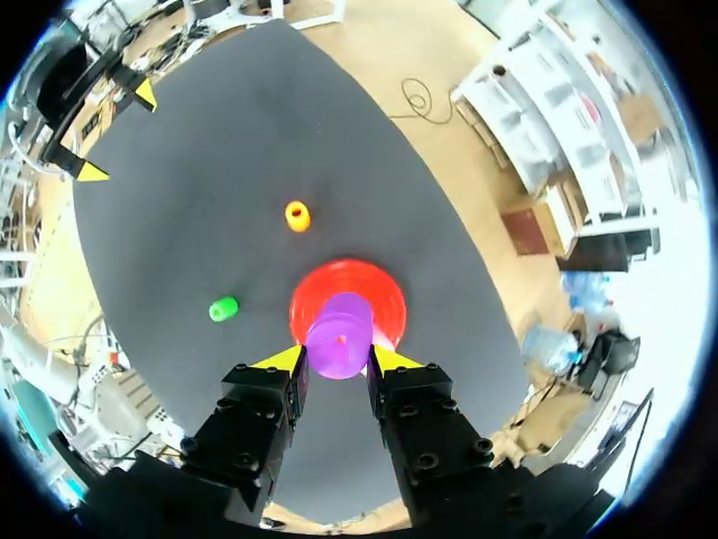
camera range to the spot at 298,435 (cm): 34.4
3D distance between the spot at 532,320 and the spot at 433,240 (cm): 153.3
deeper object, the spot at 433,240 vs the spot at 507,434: spot at 507,434
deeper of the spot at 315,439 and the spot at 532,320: spot at 532,320
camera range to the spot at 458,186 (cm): 118.0
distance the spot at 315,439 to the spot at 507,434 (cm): 144.9
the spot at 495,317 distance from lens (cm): 38.4
